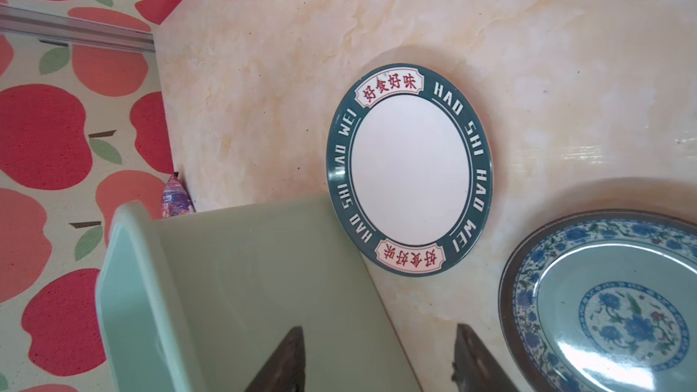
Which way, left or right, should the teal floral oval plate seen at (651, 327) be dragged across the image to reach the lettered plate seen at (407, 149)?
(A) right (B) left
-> (B) left
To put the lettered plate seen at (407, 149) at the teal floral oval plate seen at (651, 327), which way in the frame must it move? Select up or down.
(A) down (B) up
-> (A) down
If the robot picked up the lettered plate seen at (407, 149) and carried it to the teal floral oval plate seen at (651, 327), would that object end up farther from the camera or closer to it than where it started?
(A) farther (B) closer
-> (B) closer
